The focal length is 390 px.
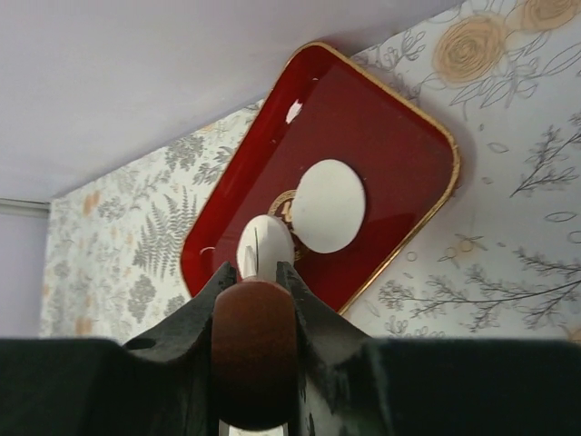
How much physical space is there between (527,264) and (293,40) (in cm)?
20.7

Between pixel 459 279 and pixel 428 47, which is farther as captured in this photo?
pixel 428 47

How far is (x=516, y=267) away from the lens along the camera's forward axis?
7.87 inches

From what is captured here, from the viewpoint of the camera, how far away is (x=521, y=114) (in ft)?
0.68

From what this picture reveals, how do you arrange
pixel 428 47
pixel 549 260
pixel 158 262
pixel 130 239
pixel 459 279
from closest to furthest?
1. pixel 549 260
2. pixel 459 279
3. pixel 428 47
4. pixel 158 262
5. pixel 130 239

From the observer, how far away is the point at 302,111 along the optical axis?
31.1 centimetres

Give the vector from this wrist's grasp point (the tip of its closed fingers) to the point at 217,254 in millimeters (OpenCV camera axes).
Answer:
(-56, 14, 215)

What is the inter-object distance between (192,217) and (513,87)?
0.989 ft

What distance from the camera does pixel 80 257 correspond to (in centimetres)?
63.4

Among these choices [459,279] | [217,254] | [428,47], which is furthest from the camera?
[217,254]

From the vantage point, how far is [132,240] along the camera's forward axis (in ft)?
1.64

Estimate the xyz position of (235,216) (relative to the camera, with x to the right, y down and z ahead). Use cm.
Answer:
(-5.0, -0.1, 35.3)

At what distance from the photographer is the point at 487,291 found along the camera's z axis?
20.7 centimetres

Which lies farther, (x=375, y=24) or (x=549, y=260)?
(x=375, y=24)

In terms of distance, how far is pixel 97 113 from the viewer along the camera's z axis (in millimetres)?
396

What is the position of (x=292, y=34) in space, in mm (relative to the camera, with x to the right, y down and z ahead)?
(1, -129, 277)

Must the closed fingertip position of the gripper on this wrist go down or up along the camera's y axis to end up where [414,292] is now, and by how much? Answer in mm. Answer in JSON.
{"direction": "down", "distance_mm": 23}

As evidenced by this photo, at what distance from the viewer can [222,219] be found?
14.17 inches

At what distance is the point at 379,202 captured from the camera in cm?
25.2

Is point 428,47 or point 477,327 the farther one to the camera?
point 428,47

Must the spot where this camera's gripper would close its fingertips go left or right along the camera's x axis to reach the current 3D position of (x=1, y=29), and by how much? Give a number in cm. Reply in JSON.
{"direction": "left", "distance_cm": 18.8}

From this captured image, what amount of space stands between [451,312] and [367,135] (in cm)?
12.1

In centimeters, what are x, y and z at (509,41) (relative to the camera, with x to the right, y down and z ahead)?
(11.4, -9.2, 21.5)

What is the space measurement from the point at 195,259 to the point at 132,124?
0.577ft

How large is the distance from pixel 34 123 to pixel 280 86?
300 millimetres

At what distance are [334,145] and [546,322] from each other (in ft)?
0.54

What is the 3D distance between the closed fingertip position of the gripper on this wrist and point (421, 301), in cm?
12.3
